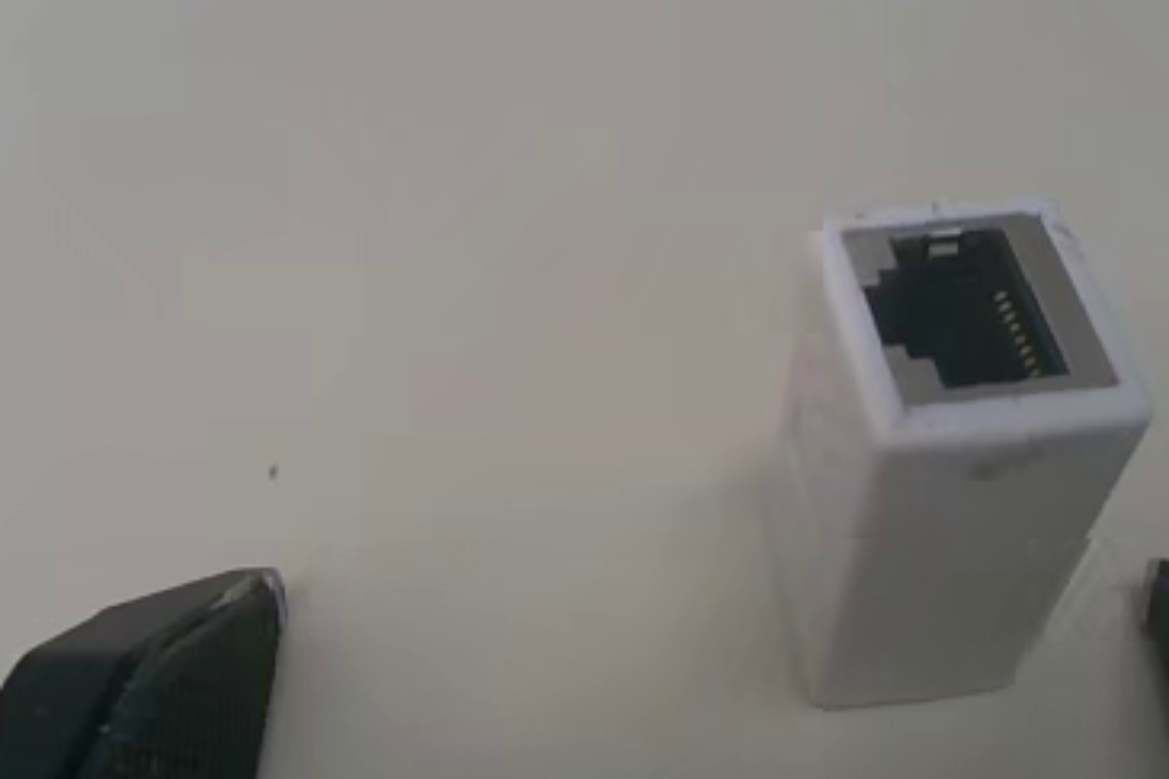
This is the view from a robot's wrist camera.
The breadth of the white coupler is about 0.026 m.
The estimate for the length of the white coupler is 0.038 m.
